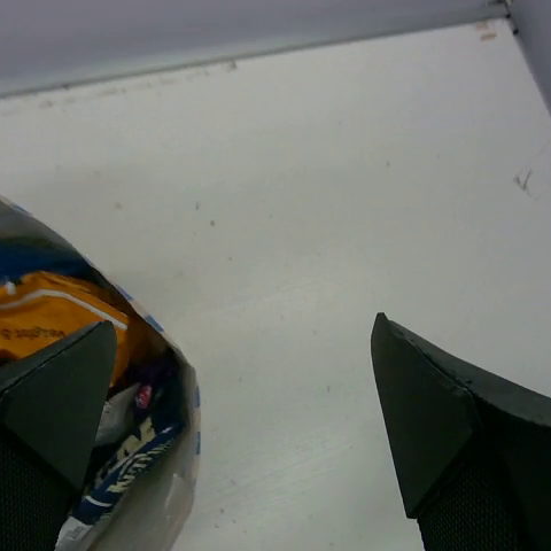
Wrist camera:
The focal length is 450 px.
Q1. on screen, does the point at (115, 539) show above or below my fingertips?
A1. In the photo, the point at (115, 539) is below the fingertips.

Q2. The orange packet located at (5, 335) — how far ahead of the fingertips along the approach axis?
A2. 66 millimetres from the fingertips.

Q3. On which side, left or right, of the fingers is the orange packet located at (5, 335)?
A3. It's left for the orange packet located at (5, 335).

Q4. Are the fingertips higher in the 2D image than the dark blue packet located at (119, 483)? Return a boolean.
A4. True.

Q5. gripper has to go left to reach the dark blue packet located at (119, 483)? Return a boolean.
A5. true

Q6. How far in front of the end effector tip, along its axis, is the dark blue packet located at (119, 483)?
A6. Around 12 millimetres to go.

